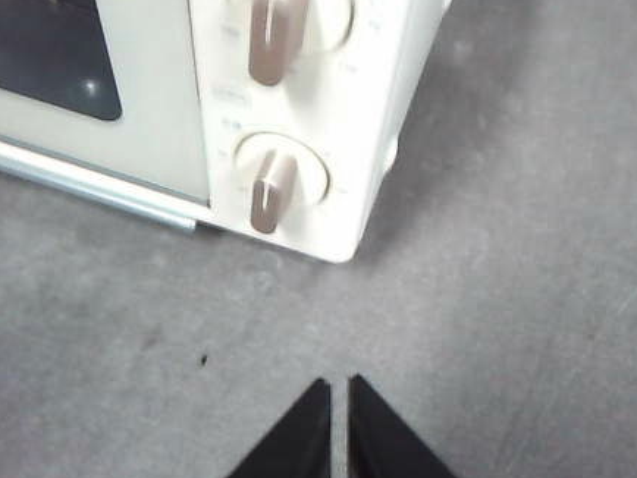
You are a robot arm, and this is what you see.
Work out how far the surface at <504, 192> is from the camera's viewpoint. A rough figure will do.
35 centimeters.

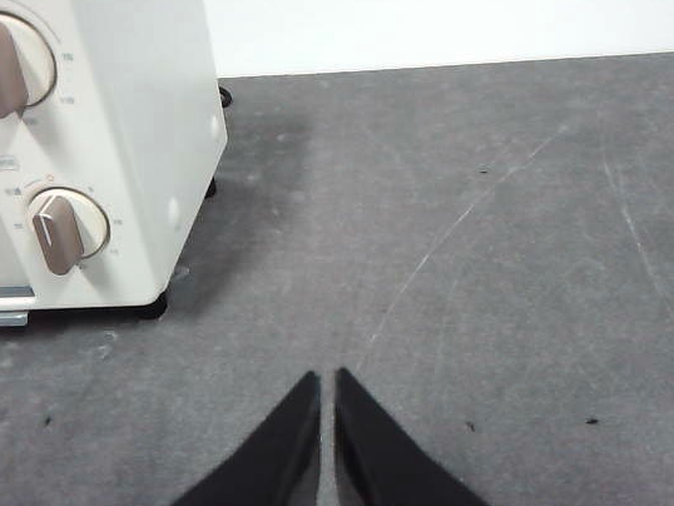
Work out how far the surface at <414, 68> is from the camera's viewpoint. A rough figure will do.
68 centimeters.

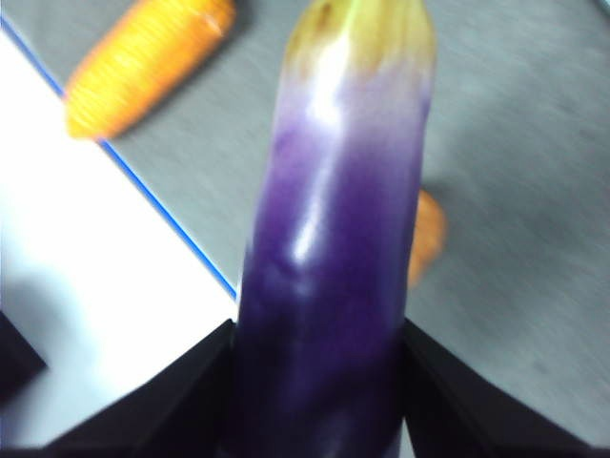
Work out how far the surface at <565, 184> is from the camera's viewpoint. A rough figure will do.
30 centimeters.

